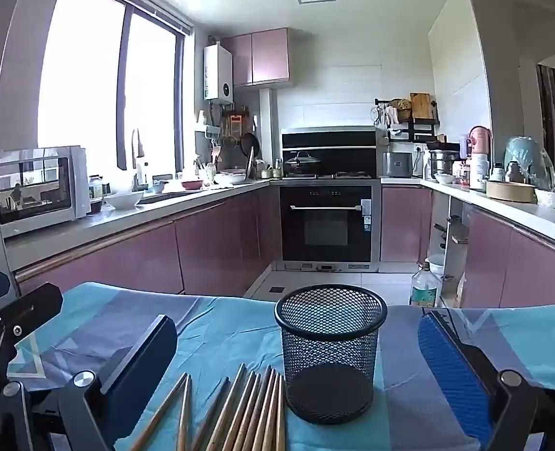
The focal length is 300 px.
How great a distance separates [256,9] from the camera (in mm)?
1983

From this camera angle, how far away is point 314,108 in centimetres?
270.7

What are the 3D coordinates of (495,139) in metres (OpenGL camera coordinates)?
(1.247, 0.512, -1.325)

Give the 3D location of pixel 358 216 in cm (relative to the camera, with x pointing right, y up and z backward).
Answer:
(64.1, 7.3, -229.2)

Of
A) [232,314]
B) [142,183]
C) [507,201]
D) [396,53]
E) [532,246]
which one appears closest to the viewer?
[232,314]

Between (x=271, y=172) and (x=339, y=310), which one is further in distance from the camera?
(x=271, y=172)

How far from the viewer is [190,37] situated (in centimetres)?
211.4

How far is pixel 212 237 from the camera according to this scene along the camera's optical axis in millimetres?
1503

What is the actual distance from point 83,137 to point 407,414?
1783mm

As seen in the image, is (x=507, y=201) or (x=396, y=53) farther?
(x=396, y=53)

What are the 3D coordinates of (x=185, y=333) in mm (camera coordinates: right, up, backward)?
(-119, -137, -351)

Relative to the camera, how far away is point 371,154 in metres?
2.540

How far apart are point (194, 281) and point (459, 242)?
4.597 ft

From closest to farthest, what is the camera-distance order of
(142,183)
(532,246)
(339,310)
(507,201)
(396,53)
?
(339,310) → (532,246) → (507,201) → (142,183) → (396,53)

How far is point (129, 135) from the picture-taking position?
1.742 m

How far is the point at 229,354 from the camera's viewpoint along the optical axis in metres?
0.311

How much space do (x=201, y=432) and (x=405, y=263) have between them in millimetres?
2354

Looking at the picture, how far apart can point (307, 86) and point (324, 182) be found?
108.3 cm

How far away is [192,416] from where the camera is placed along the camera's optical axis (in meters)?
0.214

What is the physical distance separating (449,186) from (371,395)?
5.236 ft

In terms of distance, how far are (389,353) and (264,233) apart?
215.4cm

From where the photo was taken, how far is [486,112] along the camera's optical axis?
1355 millimetres

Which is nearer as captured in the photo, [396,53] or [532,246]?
[532,246]
